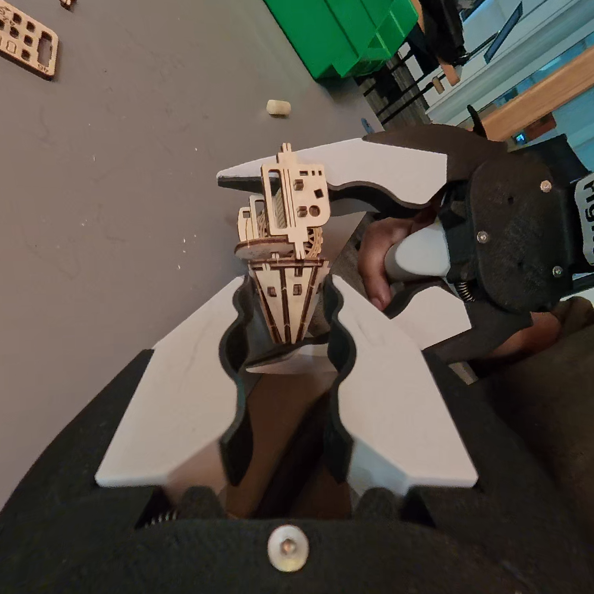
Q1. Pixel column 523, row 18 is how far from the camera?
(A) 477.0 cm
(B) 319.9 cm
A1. (A)

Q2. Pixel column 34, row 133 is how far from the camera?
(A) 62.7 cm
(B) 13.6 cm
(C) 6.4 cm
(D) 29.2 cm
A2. (B)

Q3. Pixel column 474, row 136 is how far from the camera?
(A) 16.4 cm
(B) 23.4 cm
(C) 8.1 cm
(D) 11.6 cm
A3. (A)

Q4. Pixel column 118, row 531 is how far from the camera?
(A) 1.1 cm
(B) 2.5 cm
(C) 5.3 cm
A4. (C)

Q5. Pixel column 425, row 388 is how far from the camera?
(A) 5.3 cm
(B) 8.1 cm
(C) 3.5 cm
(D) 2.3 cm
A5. (B)

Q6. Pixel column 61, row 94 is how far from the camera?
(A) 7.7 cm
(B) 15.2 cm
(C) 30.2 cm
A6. (B)

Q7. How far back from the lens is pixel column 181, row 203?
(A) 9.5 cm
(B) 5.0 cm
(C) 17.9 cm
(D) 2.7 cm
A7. (C)

